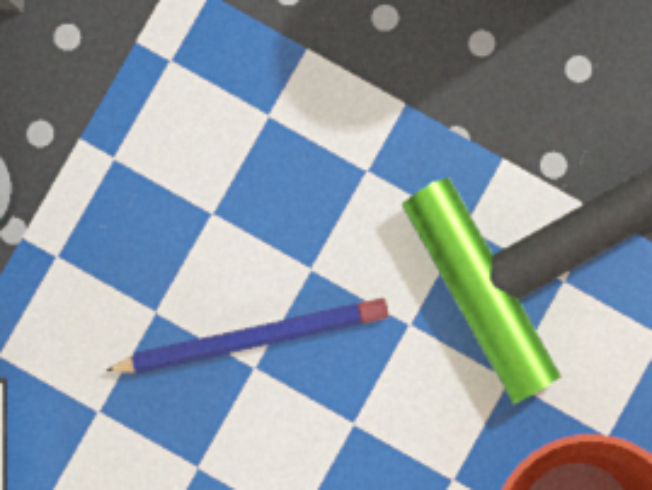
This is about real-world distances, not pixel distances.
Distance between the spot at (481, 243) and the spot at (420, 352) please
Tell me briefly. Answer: Around 6.3 cm.
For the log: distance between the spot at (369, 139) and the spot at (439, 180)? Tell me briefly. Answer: Roughly 4.8 cm.
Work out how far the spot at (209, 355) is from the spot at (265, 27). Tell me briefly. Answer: The distance is about 16.3 cm.
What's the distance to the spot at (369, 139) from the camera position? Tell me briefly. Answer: It's 83.2 cm away.
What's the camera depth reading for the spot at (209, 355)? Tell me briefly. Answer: Estimated at 82.1 cm.
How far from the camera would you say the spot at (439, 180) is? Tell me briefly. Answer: 80.3 cm.
